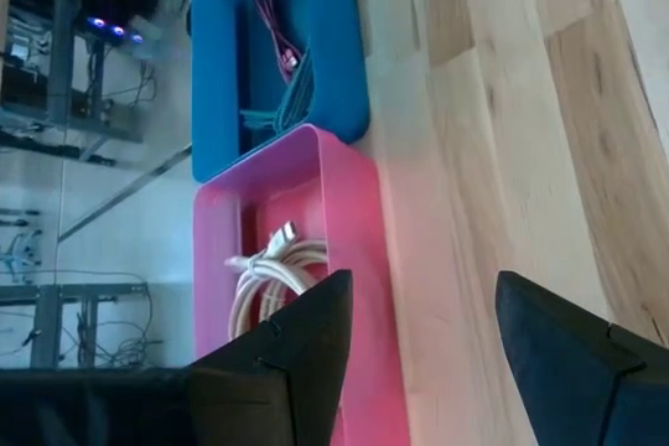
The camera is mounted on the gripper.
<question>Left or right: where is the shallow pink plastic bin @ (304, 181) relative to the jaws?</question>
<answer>left</answer>
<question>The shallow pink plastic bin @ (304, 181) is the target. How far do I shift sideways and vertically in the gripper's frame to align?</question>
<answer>9.4 cm left and 3.4 cm down</answer>
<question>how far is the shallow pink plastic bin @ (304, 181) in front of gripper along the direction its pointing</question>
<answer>27.2 cm</answer>
